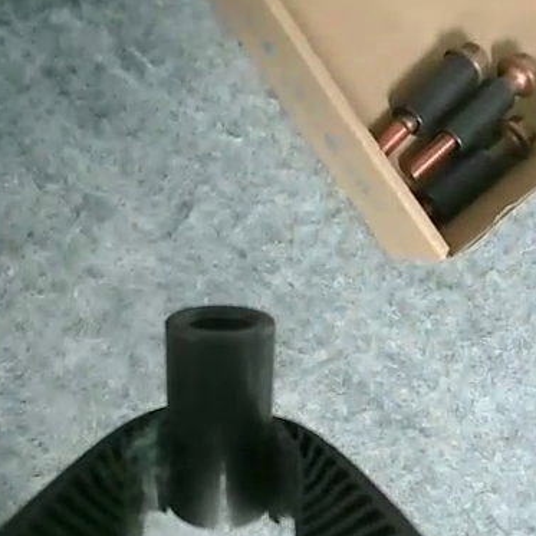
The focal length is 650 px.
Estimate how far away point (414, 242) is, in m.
0.26
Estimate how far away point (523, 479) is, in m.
0.32
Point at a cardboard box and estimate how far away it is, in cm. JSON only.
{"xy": [335, 35], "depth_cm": 28.1}
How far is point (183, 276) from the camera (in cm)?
27.8
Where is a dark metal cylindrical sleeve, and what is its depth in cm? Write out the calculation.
Location: (217, 431)
Endpoints: (164, 416), (270, 416)
Size in the image = 270 - 164 = 106 px
True size ≈ 1.9 cm
Distance = focal length · true size / size in the image = 650 · 1.9 / 106 = 11.7 cm
